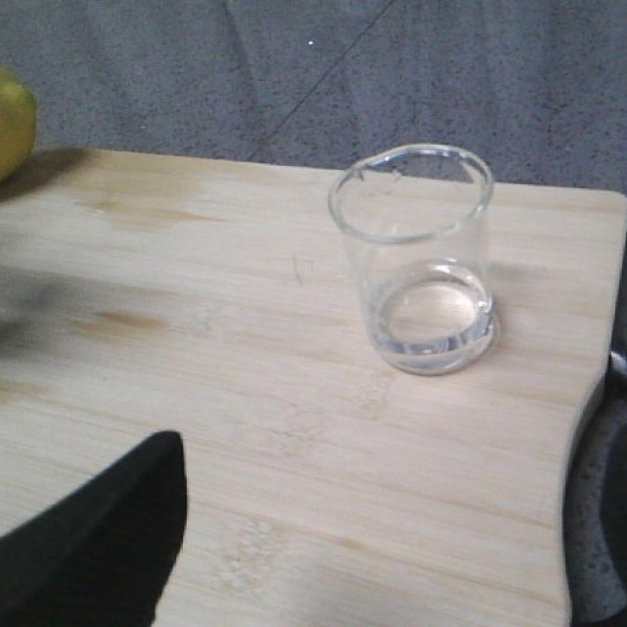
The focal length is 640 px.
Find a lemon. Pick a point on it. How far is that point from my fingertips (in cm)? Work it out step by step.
Where the fingertips would meet: at (408, 473), depth ≈ 11.7 cm
Lemon: at (9, 105), depth ≈ 31.4 cm
Forward = object depth - fingertip depth = 31.4 - 11.7 = 19.7 cm
Right of the fingertips ≈ -19.3 cm
Down from the fingertips ≈ -12.7 cm
Total distance = sqrt(forward^2 + right^2 + down^2) = sqrt(19.7^2 + (-19.3)^2 + (-12.7)^2) = 30.4 cm
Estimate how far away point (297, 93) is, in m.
0.425
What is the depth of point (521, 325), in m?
0.223
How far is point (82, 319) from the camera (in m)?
0.256
